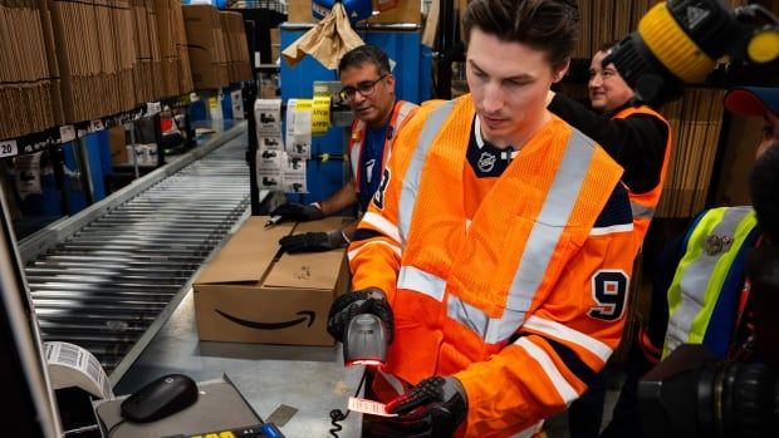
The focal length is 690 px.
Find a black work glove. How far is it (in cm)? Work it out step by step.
Pixel: (313, 241)
Opposite edges: (279, 244), (346, 239)
Apparent size = sqrt((346 - 279)**2 + (244 - 239)**2) = 67 px
Real size ~ 17.9 cm
Depth = focal length * real size / apparent size = 690 * 17.9 / 67 = 184.3 cm
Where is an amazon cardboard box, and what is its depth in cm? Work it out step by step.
Pixel: (269, 288)
Opposite edges: (195, 308), (347, 266)
Apparent size = sqrt((347 - 195)**2 + (308 - 266)**2) = 158 px
Real size ~ 38.4 cm
Depth = focal length * real size / apparent size = 690 * 38.4 / 158 = 167.7 cm
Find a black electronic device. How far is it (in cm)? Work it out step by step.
Pixel: (160, 399)
Opposite edges: (122, 414), (196, 384)
Apparent size = sqrt((196 - 122)**2 + (414 - 384)**2) = 80 px
Real size ~ 12.1 cm
Depth = focal length * real size / apparent size = 690 * 12.1 / 80 = 104.4 cm
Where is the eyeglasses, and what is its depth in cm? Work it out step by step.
Pixel: (361, 88)
Opposite edges: (338, 96), (388, 74)
Apparent size = sqrt((388 - 338)**2 + (96 - 74)**2) = 55 px
Real size ~ 14.2 cm
Depth = focal length * real size / apparent size = 690 * 14.2 / 55 = 178.1 cm
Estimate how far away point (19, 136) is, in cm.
118.6
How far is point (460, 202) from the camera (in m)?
1.04
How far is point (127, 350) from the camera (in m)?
1.59
